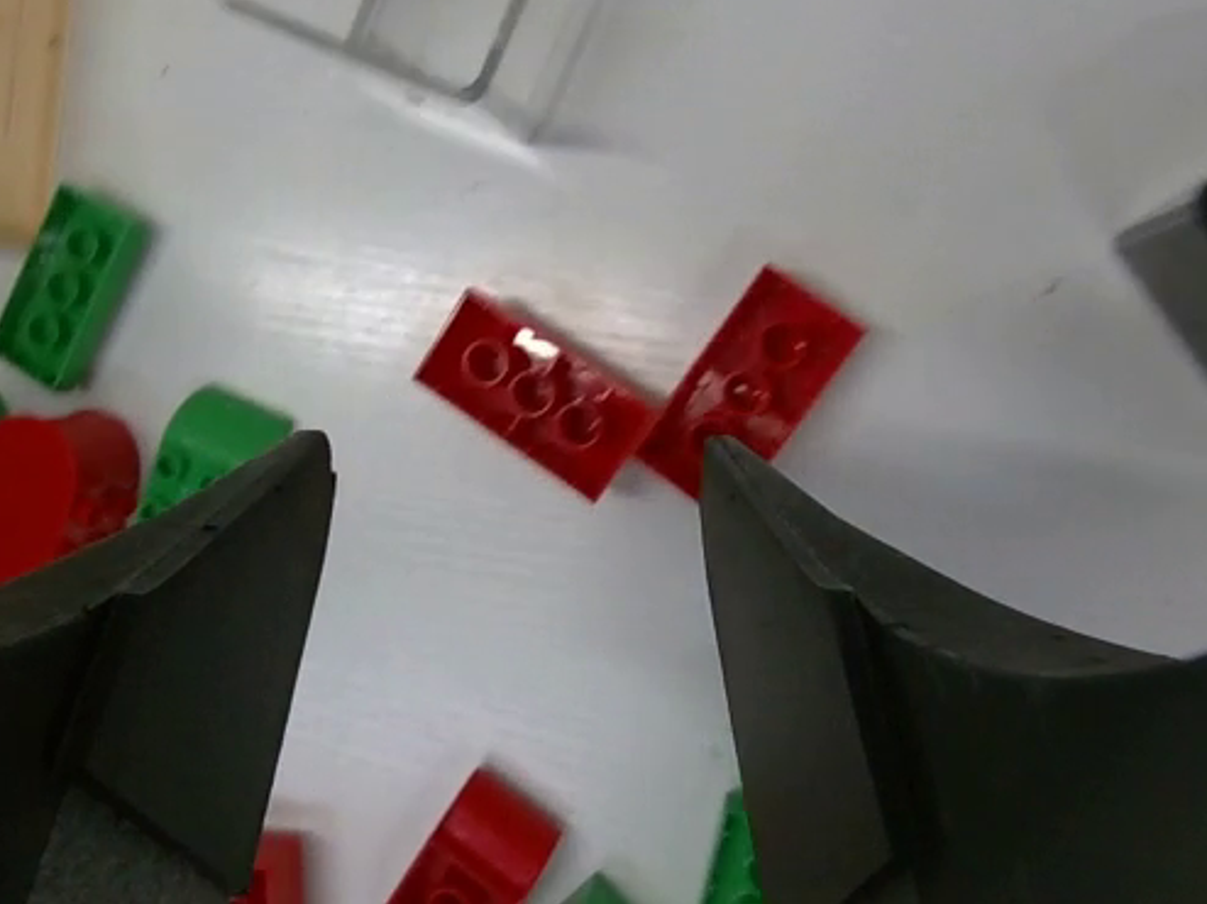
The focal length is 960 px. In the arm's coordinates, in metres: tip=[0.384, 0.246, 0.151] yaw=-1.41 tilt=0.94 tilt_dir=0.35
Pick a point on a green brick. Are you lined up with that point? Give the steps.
Green brick: at (91, 245)
Spot straight below the gripper: (639, 425)
Offset right in the image ≈ -0.184 m
Offset up in the image ≈ 0.056 m
Image right, in the arm's axes = (cos(yaw), sin(yaw)) = (cos(-1.41), sin(-1.41)) = (0.160, -0.987)
Image up, in the arm's axes = (-sin(yaw), cos(yaw)) = (0.987, 0.160)
Move = offset right × image right + offset up × image up = -0.184 × (0.160, -0.987) + 0.056 × (0.987, 0.160) = (0.026, 0.191) m
Goal = tip + move = (0.384, 0.246) + (0.026, 0.191) = (0.410, 0.437) m
Distance to move = √(0.026² + 0.191²) = 0.193 m
Lined up (within 0.02 m)? 0.193 ≥ 0.02, so no
